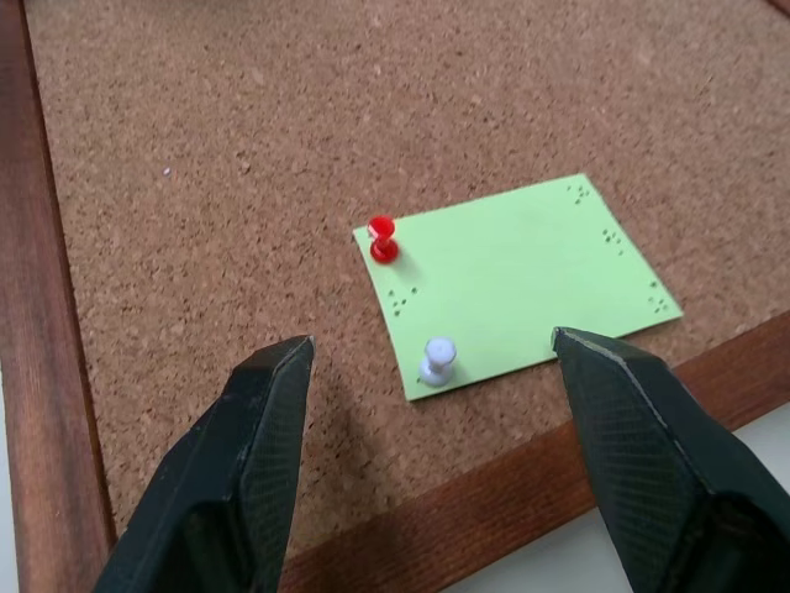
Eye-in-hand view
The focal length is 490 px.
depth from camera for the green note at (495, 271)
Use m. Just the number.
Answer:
0.132
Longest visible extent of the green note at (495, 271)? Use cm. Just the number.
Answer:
7.2
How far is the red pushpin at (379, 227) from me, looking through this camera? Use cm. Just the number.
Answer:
12.3
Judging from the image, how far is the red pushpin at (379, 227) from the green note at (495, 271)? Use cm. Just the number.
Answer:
3.4
